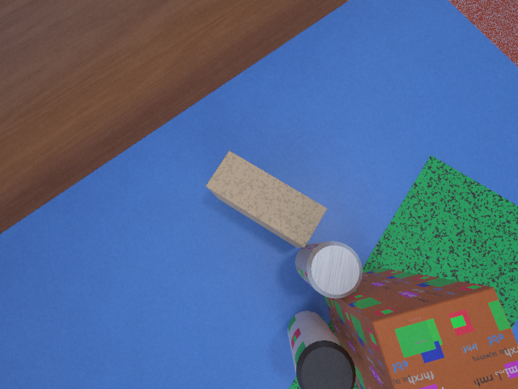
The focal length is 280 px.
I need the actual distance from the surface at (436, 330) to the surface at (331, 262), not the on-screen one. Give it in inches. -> 3.8in.
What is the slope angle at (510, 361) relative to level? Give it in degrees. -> 0°.
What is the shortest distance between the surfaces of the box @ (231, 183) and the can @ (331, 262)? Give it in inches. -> 0.2in.
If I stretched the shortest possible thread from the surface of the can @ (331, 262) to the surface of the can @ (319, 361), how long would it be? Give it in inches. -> 1.5in.
